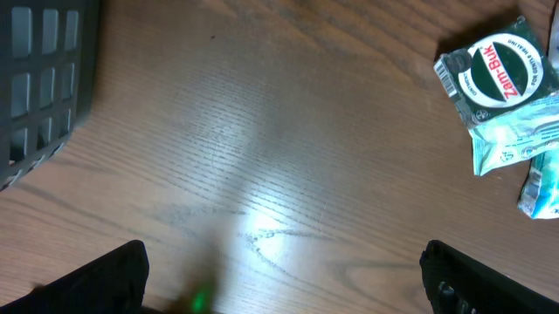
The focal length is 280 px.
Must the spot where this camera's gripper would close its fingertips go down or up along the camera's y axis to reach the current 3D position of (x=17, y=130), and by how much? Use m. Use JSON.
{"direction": "up", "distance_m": 0.050}

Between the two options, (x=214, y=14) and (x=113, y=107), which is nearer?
(x=214, y=14)

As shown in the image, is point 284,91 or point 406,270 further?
point 406,270

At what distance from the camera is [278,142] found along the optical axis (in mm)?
273

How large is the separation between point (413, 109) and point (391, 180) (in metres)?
0.074

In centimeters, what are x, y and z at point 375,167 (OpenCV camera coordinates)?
(9.3, 1.0, 28.2)

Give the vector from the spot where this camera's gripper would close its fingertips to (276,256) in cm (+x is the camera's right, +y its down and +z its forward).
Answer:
(-0.5, 8.1, 23.3)

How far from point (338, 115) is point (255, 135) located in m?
0.080

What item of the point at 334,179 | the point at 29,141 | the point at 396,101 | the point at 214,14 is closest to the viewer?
the point at 29,141

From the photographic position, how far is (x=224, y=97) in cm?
25.7

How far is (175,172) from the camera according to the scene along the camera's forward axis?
0.945ft

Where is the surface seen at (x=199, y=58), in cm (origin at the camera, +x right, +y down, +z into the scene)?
(-7.1, -8.6, 24.4)

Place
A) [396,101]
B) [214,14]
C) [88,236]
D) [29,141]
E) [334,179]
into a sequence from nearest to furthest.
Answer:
[29,141], [214,14], [396,101], [334,179], [88,236]

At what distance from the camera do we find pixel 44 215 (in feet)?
1.027

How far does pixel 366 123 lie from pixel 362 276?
190 millimetres

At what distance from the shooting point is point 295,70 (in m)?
0.247

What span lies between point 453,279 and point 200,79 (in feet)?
0.770

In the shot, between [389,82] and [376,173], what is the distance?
0.292ft

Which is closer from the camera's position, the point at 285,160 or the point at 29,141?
the point at 29,141

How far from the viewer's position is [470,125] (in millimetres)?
231

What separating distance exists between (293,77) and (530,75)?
0.180 meters

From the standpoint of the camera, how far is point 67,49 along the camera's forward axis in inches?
7.62

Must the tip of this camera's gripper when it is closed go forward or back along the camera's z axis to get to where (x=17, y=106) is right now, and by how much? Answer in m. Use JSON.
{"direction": "forward", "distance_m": 0.067}

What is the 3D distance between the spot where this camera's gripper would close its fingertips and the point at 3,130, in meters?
0.171

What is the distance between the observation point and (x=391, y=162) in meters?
0.279

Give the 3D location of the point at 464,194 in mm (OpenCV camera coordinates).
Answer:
(189, 38, 291)

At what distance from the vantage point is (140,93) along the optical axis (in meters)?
0.257
